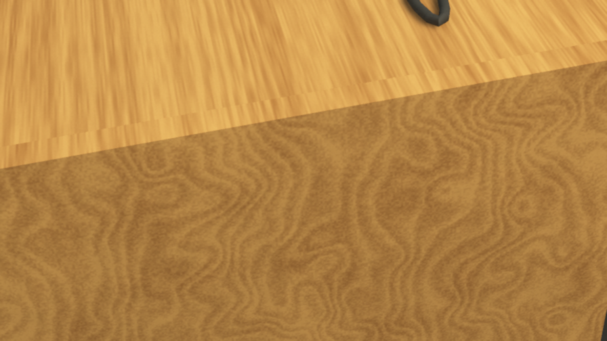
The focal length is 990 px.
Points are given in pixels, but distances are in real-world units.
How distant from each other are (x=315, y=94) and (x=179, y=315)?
11.3 centimetres

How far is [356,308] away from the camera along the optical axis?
42.2 cm

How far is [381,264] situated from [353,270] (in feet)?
0.04

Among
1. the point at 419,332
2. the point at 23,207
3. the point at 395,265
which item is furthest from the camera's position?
the point at 419,332

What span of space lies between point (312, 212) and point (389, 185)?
0.03 m

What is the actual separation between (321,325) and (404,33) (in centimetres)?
13.1

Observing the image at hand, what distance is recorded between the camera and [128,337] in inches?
15.99

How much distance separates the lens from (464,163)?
38.0 cm

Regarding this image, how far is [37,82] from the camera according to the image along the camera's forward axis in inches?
14.90

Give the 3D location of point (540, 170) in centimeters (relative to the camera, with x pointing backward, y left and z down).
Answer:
(-39.1, -9.4, 0.0)

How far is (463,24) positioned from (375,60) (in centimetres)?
4.1

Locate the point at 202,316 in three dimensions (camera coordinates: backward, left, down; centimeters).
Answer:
(-40.7, 4.2, 6.0)

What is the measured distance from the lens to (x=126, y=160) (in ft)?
1.14

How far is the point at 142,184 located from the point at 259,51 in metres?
0.07

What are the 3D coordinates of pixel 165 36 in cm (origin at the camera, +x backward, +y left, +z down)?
(-39.6, 5.5, -5.4)

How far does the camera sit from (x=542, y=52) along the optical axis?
368mm

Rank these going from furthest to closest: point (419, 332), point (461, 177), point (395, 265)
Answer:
point (419, 332) → point (395, 265) → point (461, 177)

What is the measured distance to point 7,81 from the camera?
380 mm

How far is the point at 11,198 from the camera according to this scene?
1.143 feet

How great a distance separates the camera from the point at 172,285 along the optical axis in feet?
1.29

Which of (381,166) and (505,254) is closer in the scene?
(381,166)
